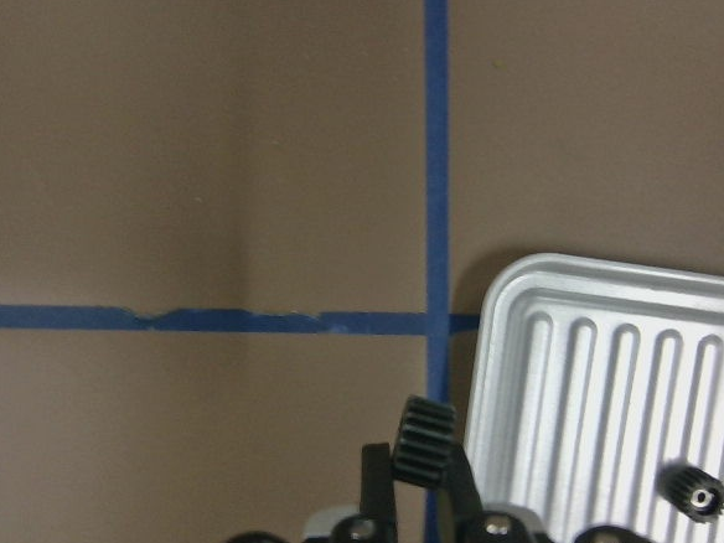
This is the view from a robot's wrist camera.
How much distance separates the camera from the surface at (362, 30)? Answer in a sentence. -> I'd say 0.25 meters.
Which one is more in the foreground, the surface at (259, 542) or the surface at (399, 453)? Tell me briefly. -> The surface at (259, 542), I think.
Estimate how far from the lens the surface at (622, 469) is. Tell me briefly. -> 0.26 meters from the camera.
What is the direct line distance between the surface at (362, 30) and the surface at (211, 315)? Tell me briefly. -> Roughly 0.14 meters.
